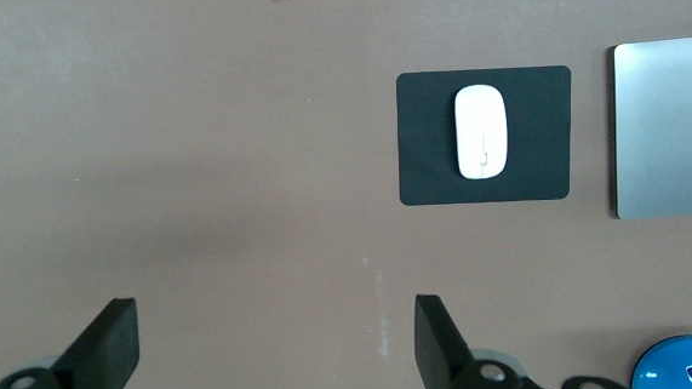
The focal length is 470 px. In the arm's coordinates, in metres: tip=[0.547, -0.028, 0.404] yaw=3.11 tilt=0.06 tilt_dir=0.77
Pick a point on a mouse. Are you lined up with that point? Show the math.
Mouse: pixel (480, 109)
Going straight down, the gripper lands at: (314, 134)
Offset right in the image ~ 0.194 m
Offset up in the image ~ 0.028 m
Image right, in the arm's axes = (cos(yaw), sin(yaw)) = (cos(3.11), sin(3.11)) = (-1.000, 0.032)
Image up, in the arm's axes = (-sin(yaw), cos(yaw)) = (-0.032, -1.000)
Move = offset right * image right + offset up * image up = 0.194 * (-1.000, 0.032) + 0.028 * (-0.032, -1.000) = (-0.195, -0.022) m
New position = tip + move = (0.547, -0.028) + (-0.195, -0.022) = (0.352, -0.050) m
Length of the move = sqrt((-0.195)**2 + (-0.022)**2) = 0.196 m
Lined up (within 0.02 m)? 0.196 >= 0.02, so no
